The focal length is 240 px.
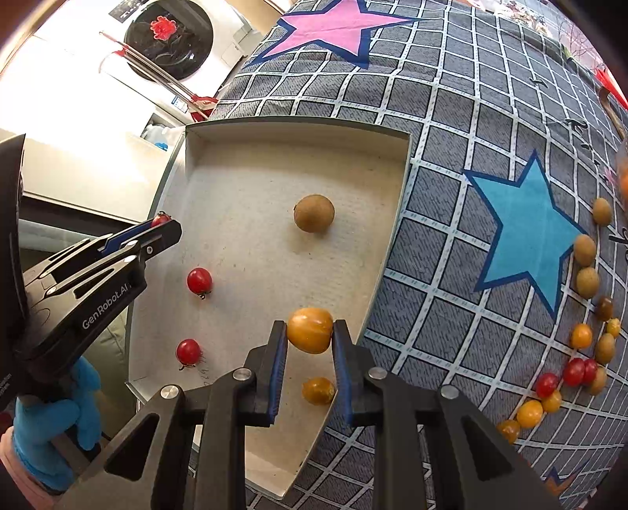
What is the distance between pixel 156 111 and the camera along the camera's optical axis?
76.9 centimetres

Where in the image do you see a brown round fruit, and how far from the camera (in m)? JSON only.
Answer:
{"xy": [314, 214], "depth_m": 0.152}

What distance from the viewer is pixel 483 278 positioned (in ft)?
0.443

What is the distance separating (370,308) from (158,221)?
0.533 feet

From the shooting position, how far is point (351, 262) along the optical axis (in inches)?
6.47

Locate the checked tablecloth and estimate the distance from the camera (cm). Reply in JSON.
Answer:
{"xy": [451, 118], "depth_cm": 14.6}

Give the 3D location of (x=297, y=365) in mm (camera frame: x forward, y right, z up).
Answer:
(170, -8, -72)

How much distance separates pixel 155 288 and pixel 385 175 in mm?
243

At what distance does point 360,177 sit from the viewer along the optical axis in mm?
167

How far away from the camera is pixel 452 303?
0.141 meters

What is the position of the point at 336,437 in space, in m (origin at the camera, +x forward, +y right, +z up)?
(0.157, 0.023, -0.134)

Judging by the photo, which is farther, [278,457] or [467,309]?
[278,457]

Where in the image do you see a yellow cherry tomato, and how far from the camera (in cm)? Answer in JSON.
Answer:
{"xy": [310, 330], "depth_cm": 11.1}

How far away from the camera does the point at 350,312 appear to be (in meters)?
0.161

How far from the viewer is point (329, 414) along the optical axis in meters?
0.130

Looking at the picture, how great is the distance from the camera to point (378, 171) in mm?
164

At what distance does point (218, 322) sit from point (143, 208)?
72.9cm

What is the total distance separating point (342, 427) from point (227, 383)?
13.2cm

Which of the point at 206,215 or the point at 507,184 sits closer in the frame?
the point at 507,184

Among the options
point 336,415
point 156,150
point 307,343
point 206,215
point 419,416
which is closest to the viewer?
point 419,416
